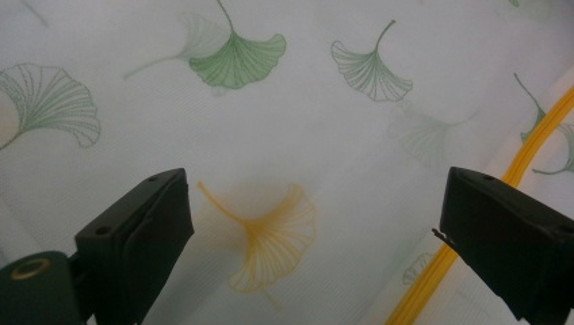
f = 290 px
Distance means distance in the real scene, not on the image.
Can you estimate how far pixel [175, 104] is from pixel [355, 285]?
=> 127 mm.
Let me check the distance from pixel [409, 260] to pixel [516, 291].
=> 85 mm.
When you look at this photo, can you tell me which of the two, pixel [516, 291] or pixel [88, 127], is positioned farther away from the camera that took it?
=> Pixel [88, 127].
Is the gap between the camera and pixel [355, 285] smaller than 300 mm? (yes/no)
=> Yes.
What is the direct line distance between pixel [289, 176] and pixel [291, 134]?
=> 23 mm.
